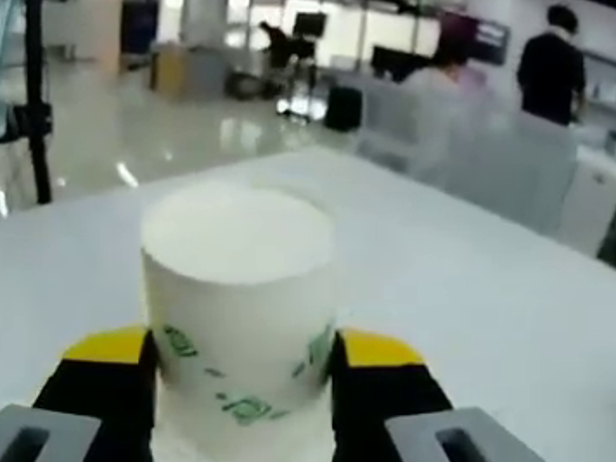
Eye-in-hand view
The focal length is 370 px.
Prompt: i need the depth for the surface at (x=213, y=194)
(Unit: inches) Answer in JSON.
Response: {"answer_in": 4.0}

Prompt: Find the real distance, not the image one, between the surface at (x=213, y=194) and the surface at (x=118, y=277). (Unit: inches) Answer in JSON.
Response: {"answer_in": 15.5}

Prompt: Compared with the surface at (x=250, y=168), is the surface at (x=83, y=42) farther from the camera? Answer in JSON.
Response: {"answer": true}

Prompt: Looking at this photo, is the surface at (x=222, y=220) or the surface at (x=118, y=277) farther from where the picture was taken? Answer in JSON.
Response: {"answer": "surface at (x=118, y=277)"}

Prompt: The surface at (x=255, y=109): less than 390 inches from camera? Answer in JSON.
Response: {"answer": true}

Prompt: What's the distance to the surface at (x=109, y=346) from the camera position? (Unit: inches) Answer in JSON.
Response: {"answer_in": 3.4}

